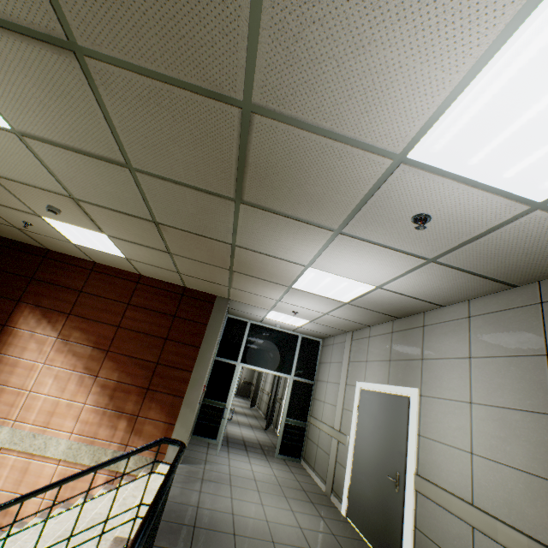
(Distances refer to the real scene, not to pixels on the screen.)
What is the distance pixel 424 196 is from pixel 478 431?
2570mm

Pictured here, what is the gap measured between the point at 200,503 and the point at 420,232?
4565 mm

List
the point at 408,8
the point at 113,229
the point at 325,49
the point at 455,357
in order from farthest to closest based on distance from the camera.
the point at 113,229, the point at 455,357, the point at 325,49, the point at 408,8

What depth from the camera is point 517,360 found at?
2.65 meters

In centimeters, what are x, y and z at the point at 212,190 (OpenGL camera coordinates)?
(-56, 77, -251)

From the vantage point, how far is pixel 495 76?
1.21 metres

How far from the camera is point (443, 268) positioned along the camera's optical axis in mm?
2836

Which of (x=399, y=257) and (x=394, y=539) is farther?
(x=394, y=539)

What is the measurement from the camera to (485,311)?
3143mm

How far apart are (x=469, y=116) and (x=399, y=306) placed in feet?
10.5

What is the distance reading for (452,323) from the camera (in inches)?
141

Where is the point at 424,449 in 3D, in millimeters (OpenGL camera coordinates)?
(1890, -2213, -3445)

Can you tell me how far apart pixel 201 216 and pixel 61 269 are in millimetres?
4763

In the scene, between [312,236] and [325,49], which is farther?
[312,236]

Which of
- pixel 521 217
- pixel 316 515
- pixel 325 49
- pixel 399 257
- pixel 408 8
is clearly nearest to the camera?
pixel 408 8

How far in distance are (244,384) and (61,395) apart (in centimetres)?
1865

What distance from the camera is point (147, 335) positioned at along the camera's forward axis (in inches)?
227

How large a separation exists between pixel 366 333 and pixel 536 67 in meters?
5.17

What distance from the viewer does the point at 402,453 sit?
3.76 metres

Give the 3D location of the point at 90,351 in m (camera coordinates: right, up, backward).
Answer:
(-3.67, -1.55, -5.48)

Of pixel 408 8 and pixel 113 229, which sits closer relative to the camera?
pixel 408 8

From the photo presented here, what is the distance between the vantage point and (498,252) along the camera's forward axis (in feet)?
7.77

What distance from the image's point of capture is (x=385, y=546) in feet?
11.8
